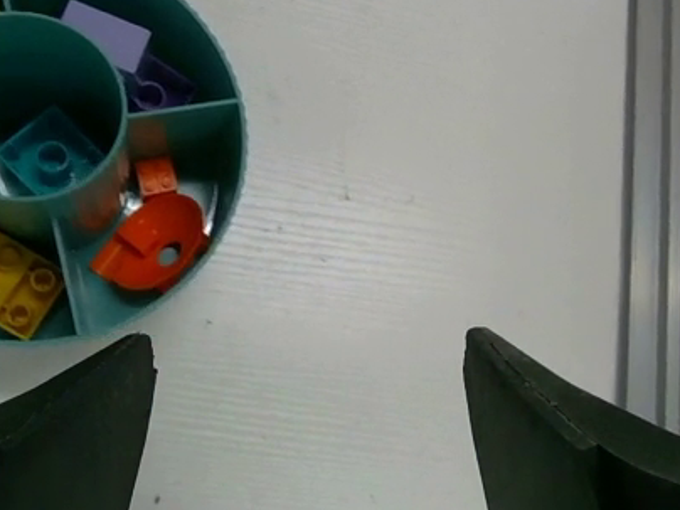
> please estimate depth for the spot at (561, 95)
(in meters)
0.414
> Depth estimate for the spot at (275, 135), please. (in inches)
13.9
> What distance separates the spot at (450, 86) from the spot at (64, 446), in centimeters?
33.5
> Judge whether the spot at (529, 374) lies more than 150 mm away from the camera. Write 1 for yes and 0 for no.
0
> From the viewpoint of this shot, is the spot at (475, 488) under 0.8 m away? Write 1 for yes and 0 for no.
1
